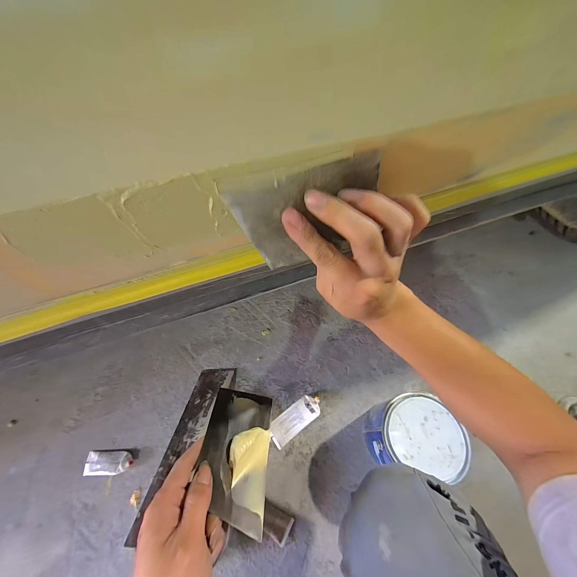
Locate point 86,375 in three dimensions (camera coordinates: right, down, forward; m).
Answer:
(-0.502, 0.218, 0.631)

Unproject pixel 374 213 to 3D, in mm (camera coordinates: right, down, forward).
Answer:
(61, -53, 179)

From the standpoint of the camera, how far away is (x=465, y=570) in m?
0.208

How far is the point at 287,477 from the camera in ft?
1.779

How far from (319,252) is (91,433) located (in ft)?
2.347

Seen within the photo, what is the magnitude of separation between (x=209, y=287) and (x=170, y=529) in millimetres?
208

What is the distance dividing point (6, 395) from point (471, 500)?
42.75 inches

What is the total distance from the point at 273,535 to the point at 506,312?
31.49 inches

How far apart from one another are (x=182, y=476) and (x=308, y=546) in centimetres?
41.8

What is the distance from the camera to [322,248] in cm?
19.3

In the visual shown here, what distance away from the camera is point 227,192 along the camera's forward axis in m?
0.161

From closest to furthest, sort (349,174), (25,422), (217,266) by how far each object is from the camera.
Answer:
(349,174) < (217,266) < (25,422)

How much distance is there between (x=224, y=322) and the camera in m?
0.732

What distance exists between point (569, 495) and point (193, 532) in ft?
1.000

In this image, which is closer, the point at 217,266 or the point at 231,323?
the point at 217,266

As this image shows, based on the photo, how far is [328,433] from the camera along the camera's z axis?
583mm

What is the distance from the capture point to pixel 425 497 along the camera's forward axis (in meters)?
0.237

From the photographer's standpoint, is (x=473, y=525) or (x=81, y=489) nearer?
(x=473, y=525)

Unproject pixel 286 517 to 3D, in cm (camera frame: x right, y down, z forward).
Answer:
(-0.4, 45.9, 50.8)

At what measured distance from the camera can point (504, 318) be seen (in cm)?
71.2

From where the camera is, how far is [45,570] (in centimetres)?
46.6

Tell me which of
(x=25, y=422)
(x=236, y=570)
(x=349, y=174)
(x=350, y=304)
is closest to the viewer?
(x=349, y=174)

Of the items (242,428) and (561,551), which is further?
(242,428)
